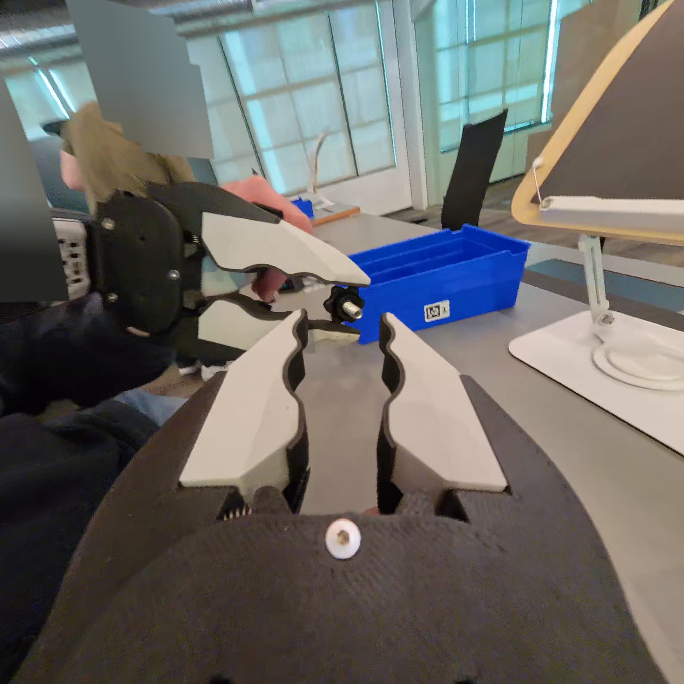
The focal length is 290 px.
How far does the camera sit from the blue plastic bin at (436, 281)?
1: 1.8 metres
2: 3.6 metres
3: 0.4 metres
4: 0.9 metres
3
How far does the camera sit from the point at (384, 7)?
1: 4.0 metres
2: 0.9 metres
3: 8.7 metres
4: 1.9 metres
1
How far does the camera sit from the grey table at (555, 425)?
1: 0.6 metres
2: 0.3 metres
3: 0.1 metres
2
